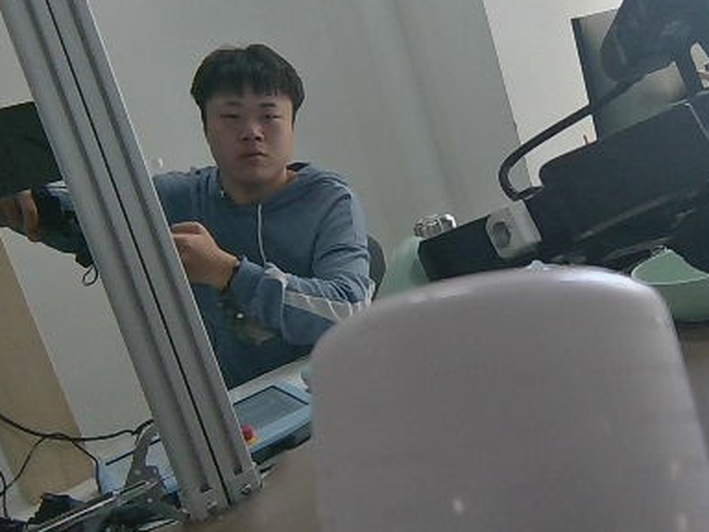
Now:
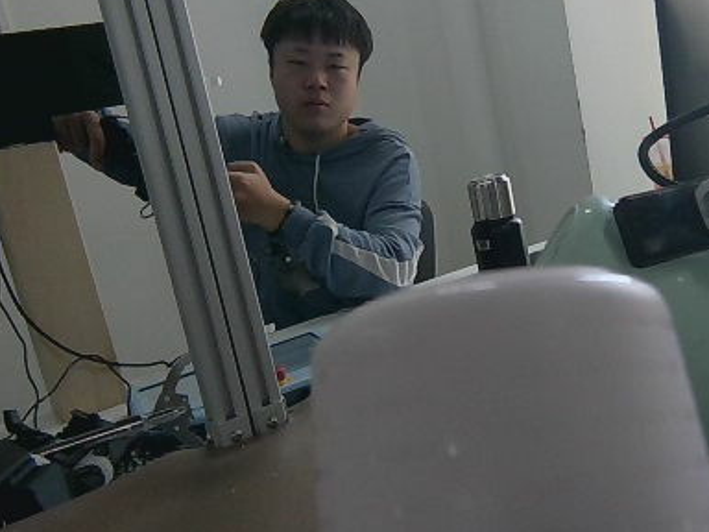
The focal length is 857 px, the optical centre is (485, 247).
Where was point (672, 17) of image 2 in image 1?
[591, 47]
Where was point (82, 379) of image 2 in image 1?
[47, 459]
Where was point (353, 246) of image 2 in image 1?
[304, 295]
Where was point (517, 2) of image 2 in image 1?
[444, 31]
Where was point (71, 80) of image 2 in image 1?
[7, 162]
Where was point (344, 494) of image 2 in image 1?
on the gripper
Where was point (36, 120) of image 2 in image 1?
out of view
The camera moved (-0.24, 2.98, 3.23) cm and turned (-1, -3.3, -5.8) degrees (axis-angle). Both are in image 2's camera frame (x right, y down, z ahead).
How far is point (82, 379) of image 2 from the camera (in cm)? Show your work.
Same point in image 1: (47, 459)
Lens distortion: small
Without the rotation = (47, 459) rotated by (1, 3.3, 5.8) degrees = (91, 396)
Shift in y = 396 - 379 = 17 px
Pixels from centre = 396 - 247 = 149 px
Depth = (focal length * move down - pixels from centre * move ahead) / shift = (857 * 2.98 - 149 * 3.23) / 17 = (2553.86 - 481.27) / 17 = 2072.59 / 17 = 121.9 cm
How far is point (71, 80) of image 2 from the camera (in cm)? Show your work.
Same point in image 1: (7, 162)
Lens distortion: small
Without the rotation = (7, 162) rotated by (1, 3.3, 5.8) degrees = (80, 105)
Shift in y = 105 - 80 = 25 px
Pixels from centre = 105 - 247 = -142 px
Depth = (focal length * move down - pixels from centre * move ahead) / shift = (857 * 2.98 - (-142) * 3.23) / 25 = (2553.86 - (-458.66)) / 25 = 3012.52 / 25 = 120.5 cm
